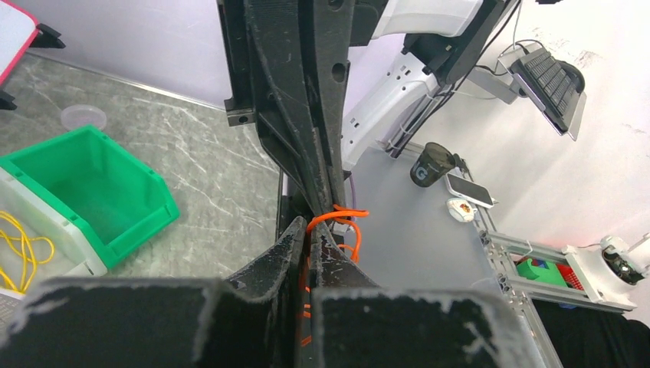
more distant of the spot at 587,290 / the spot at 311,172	spot at 587,290
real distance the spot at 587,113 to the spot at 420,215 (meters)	0.759
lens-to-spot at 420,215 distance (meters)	0.766
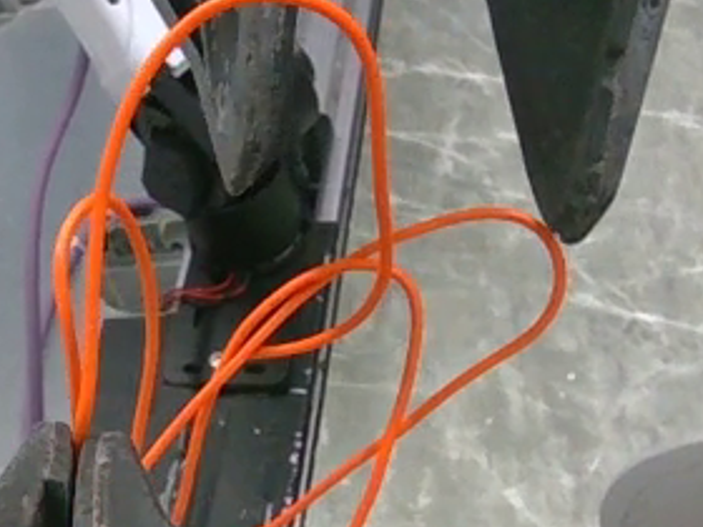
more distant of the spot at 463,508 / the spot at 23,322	spot at 23,322
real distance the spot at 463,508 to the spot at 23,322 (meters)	0.280
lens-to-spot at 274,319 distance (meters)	0.572
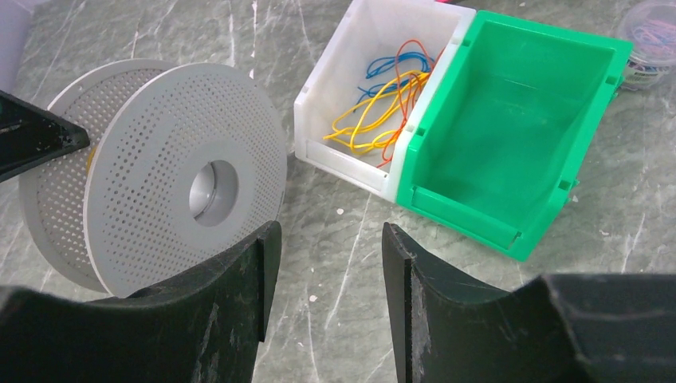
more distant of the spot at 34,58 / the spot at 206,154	spot at 34,58
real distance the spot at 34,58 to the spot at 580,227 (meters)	0.894
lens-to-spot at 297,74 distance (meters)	0.441
